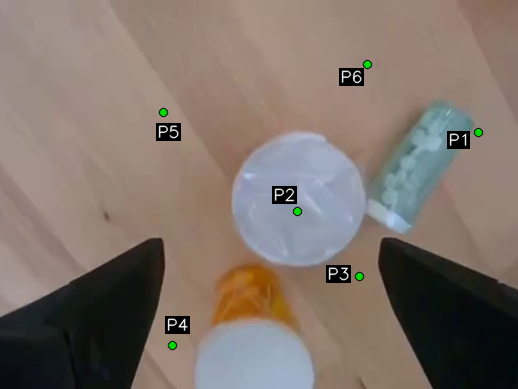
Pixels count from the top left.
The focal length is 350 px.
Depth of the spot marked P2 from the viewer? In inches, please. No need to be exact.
5
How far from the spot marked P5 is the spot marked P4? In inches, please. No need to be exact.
5
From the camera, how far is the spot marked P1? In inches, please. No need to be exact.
7
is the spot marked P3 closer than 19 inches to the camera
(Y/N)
Y
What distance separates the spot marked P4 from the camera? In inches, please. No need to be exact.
8
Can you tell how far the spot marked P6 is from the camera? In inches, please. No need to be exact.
7
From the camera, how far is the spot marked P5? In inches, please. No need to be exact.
7
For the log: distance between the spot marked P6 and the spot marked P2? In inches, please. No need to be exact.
4
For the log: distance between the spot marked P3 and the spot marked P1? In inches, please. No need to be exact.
4
